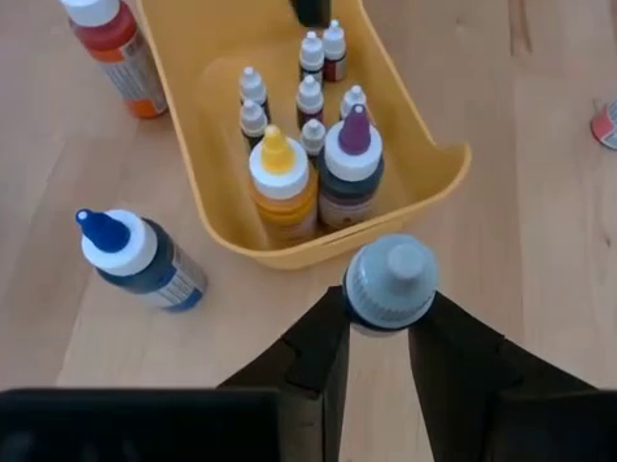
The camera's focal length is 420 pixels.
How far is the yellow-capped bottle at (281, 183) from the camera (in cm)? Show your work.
Actual span ~ 3.2 cm
Edge pixels: (252, 186), (316, 180)
Apparent span = sqrt((316 - 252)**2 + (186 - 180)**2) = 64 px
Depth = focal length * actual span / apparent span = 420 * 3.2 / 64 = 21.0 cm
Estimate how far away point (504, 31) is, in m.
0.358
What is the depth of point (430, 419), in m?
0.085
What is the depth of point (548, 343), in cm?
26.9
